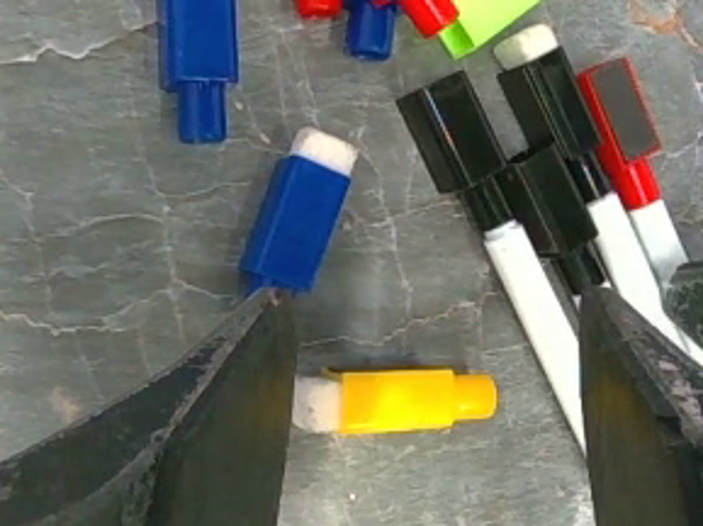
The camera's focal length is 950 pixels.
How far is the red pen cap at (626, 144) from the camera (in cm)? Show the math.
True size ≈ 3.4 cm
Endpoints: (598, 67), (649, 204)
Size in pixels = √((649 - 598)² + (204 - 67)²) = 146 px
Depth = focal length · true size / size in pixels = 950 · 3.4 / 146 = 22.1 cm
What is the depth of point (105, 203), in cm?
17.4
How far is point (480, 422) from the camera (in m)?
0.203
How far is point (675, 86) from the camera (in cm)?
23.6
